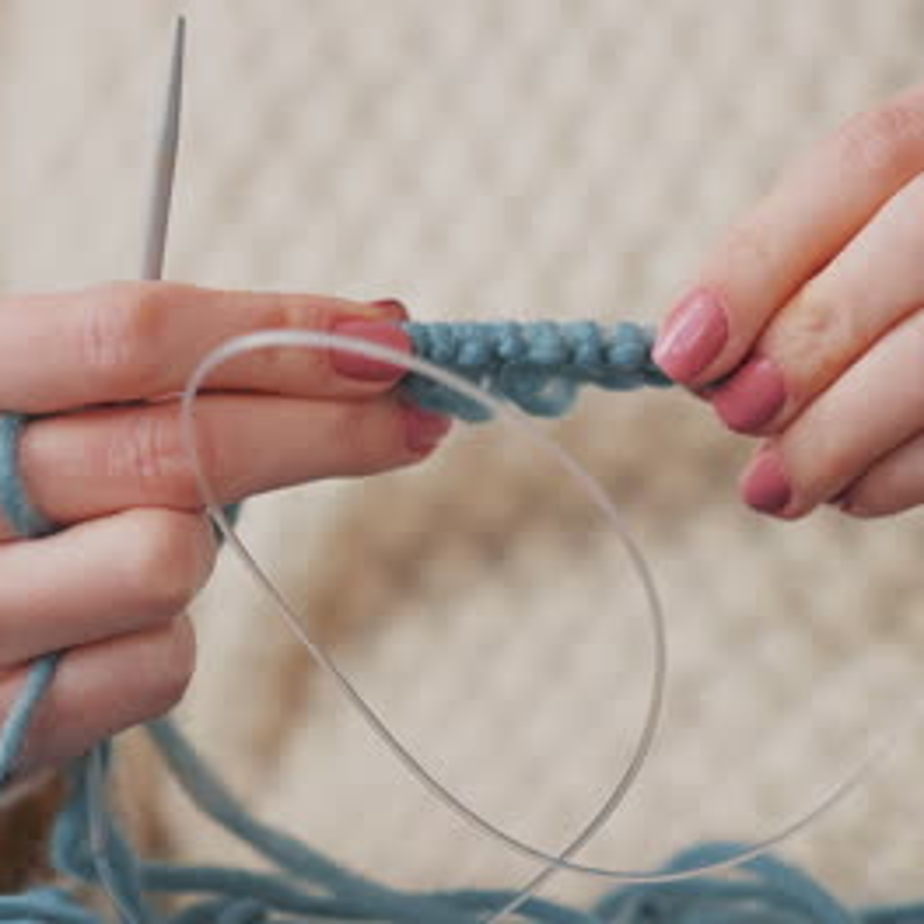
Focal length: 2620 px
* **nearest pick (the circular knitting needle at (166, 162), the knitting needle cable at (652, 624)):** the circular knitting needle
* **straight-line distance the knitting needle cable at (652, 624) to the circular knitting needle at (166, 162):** 15.8cm
